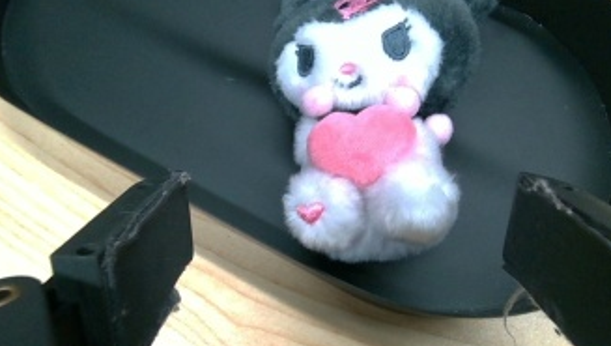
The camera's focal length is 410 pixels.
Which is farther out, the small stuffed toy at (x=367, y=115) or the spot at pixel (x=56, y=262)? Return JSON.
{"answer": "small stuffed toy at (x=367, y=115)"}
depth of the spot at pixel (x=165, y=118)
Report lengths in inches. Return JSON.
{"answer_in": 7.1}
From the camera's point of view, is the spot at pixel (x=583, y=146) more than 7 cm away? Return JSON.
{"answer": true}
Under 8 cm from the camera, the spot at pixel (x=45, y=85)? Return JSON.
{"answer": false}
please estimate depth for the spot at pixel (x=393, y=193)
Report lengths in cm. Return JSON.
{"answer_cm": 10.8}
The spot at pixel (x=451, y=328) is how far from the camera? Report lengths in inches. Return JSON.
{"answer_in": 5.7}
